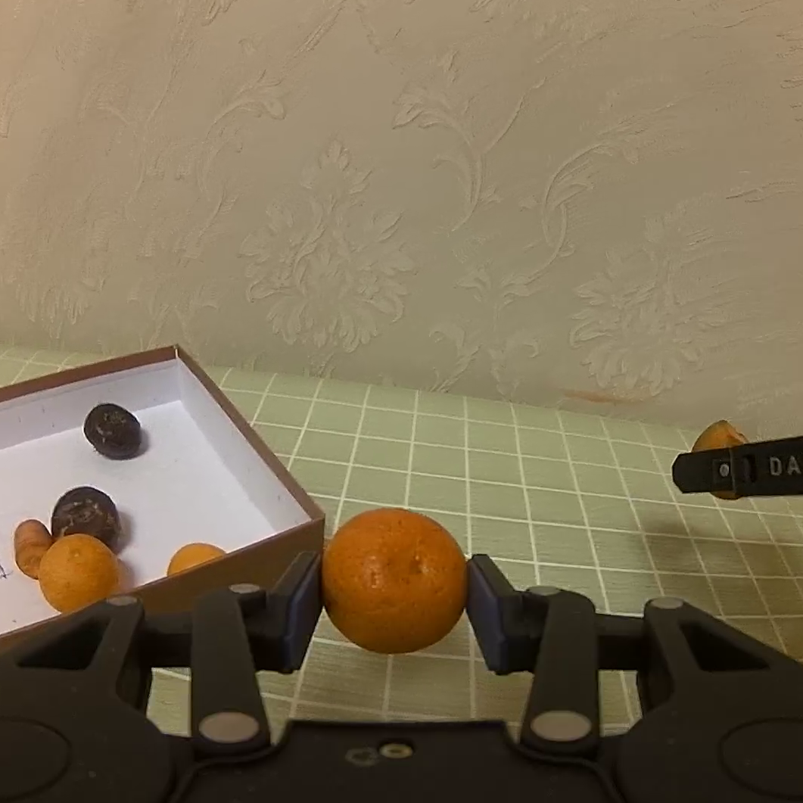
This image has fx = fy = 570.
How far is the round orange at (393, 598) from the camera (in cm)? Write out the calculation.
True size ≈ 3.8 cm
Edge pixels: (393, 508), (393, 652)
Size in pixels = 652 - 508 = 144 px
Depth = focal length × true size / size in pixels = 570 × 3.8 / 144 = 15.0 cm
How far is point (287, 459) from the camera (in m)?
0.36
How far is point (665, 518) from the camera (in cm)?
35.0
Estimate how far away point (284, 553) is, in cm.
24.4
